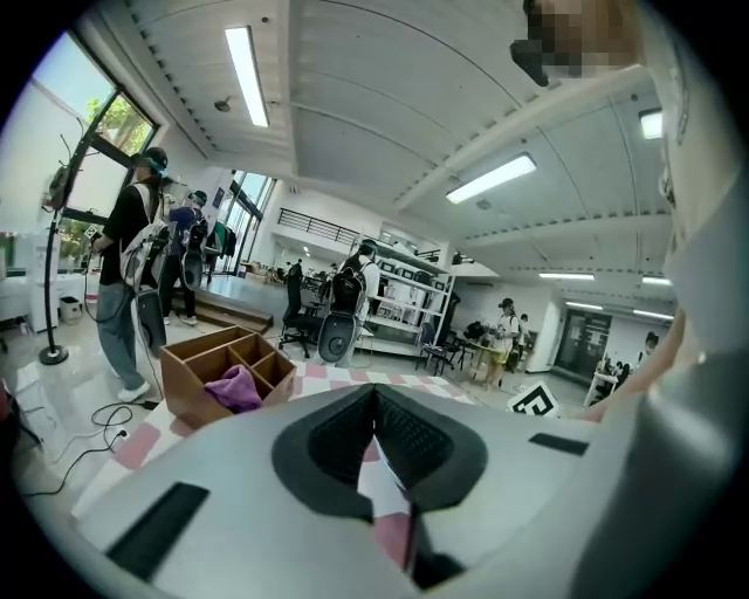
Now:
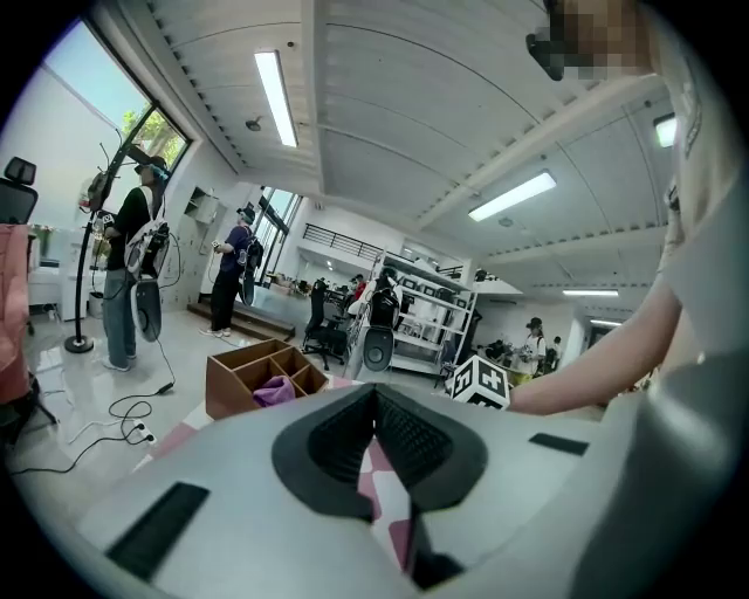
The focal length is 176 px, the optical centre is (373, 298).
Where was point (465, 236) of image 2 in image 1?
[442, 219]
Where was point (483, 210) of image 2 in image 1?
[461, 192]
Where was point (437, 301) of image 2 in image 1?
[415, 284]
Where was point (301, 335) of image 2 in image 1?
[279, 324]
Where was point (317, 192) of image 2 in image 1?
[290, 174]
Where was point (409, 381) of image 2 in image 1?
[390, 364]
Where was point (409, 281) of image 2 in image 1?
[387, 264]
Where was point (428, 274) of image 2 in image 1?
[407, 257]
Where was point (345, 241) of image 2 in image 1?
[322, 226]
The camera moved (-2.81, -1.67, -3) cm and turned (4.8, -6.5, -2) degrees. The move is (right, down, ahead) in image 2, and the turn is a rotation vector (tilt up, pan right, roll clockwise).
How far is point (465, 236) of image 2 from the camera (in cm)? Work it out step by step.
Match in image 1: (442, 219)
Lens distortion: too large to triangulate
Estimated depth ≈ 326.0 cm
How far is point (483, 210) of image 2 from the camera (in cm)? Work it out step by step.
Match in image 1: (461, 192)
Lens distortion: too large to triangulate
Estimated depth ≈ 183.3 cm
